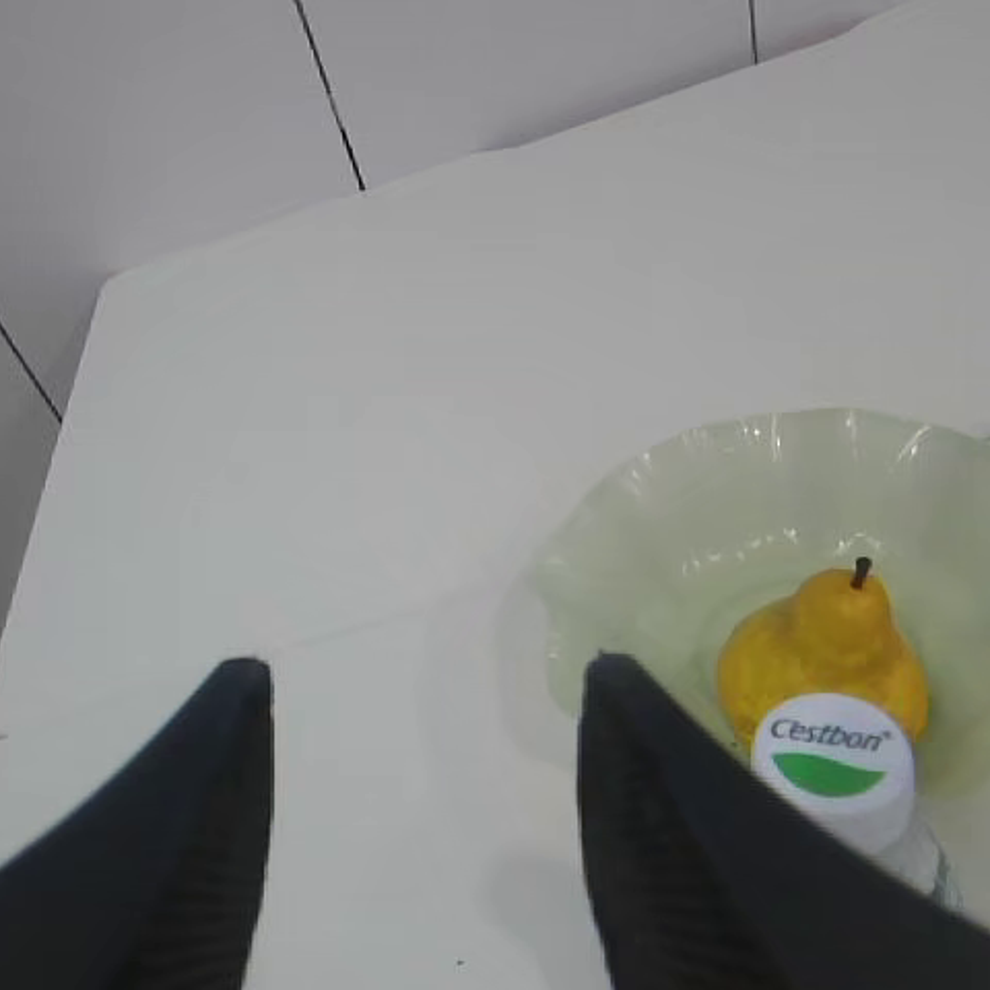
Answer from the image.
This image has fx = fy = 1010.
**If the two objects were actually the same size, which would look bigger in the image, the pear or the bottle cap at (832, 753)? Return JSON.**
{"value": "the bottle cap"}

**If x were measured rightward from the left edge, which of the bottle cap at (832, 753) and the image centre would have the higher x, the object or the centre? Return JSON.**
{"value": "the object"}

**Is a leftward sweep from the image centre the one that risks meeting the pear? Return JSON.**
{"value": "no"}

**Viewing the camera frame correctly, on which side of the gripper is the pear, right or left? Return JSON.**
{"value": "right"}

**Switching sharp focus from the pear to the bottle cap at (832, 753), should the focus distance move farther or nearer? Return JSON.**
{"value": "nearer"}

